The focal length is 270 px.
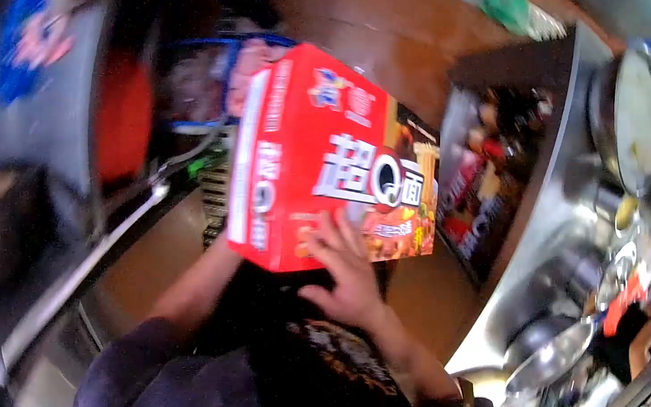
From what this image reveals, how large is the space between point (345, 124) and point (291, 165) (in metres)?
0.106

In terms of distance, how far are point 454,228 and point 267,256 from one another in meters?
0.820

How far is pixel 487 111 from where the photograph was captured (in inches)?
31.71

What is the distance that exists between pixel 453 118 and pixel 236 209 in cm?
87.5

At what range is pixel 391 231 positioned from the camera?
470 mm

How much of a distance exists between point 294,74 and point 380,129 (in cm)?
17.4

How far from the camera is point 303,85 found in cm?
32.9

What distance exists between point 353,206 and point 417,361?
260 mm

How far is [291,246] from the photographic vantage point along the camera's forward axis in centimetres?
32.2

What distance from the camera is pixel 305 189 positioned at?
0.333 meters

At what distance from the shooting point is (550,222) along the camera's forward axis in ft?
1.383

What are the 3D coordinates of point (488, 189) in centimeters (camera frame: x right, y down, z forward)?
(58.0, -5.6, 85.7)

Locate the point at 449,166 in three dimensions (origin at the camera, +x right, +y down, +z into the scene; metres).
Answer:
(0.465, -0.144, 0.952)

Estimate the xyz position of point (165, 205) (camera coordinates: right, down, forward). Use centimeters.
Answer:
(-64.7, 0.3, 96.5)

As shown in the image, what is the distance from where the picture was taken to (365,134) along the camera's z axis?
1.323 feet

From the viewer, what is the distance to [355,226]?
38.7cm

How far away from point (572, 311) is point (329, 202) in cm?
74.1

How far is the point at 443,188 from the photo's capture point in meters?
0.985
